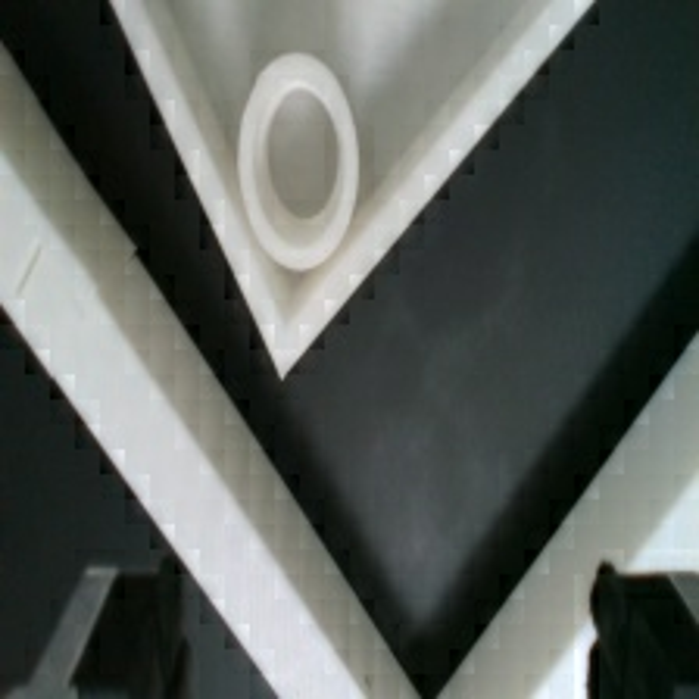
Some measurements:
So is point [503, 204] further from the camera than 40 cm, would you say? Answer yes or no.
No.
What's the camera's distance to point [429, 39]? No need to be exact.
15 cm.
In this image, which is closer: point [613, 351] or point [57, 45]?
Point [57, 45].
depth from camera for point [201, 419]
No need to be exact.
16 cm.
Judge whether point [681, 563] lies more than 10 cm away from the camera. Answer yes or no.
Yes.
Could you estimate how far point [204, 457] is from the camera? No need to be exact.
15 cm.
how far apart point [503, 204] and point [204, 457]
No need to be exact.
11 cm.
